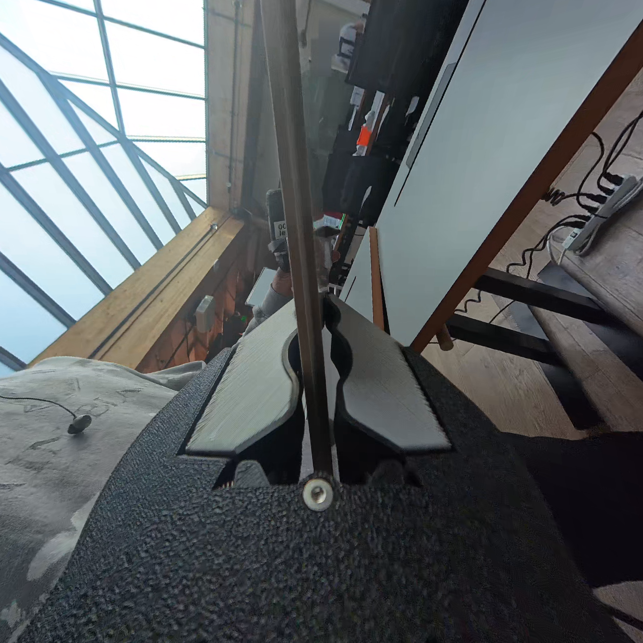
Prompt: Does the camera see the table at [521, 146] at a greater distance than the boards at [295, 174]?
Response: Yep

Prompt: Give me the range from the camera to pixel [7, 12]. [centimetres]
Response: Approx. 361.9 cm

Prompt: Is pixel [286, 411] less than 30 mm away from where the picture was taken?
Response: Nope

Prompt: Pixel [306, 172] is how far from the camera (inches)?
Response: Approx. 3.0 in

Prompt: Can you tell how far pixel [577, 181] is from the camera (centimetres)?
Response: Approx. 107.5 cm

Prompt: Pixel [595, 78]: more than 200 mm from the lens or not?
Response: Yep

